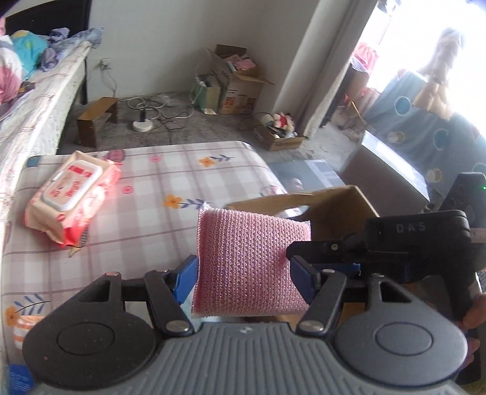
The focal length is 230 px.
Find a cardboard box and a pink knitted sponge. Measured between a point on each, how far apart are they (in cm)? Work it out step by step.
Cardboard box: pixel (264, 132), depth ≈ 144.8 cm
Pink knitted sponge: pixel (243, 279), depth ≈ 15.3 cm
Offset across the image ≈ 56.2 cm
Depth offset = 144.8 − 15.3 = 129.5 cm
Straight-line distance = √(offset across the image² + depth offset²) = √(56.2² + 129.5²) = 141.2 cm
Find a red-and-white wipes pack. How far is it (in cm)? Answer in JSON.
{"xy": [63, 207], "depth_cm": 26.4}
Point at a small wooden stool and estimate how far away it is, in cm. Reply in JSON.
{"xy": [103, 110], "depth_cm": 101.4}
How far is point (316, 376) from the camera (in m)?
0.041
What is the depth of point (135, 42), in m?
1.141
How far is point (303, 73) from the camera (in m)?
1.335
